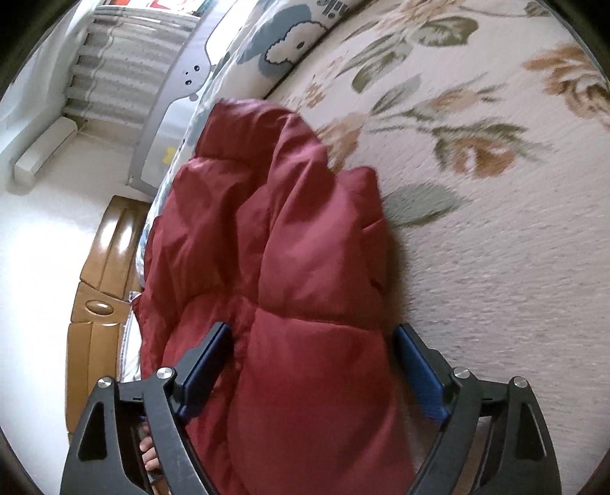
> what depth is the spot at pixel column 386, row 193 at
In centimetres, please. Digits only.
14.6
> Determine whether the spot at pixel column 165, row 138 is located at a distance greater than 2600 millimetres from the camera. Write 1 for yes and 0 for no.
0
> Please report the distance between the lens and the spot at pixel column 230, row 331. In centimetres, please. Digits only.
11.4
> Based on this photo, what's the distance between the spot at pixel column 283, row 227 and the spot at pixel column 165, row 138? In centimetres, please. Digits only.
155.2
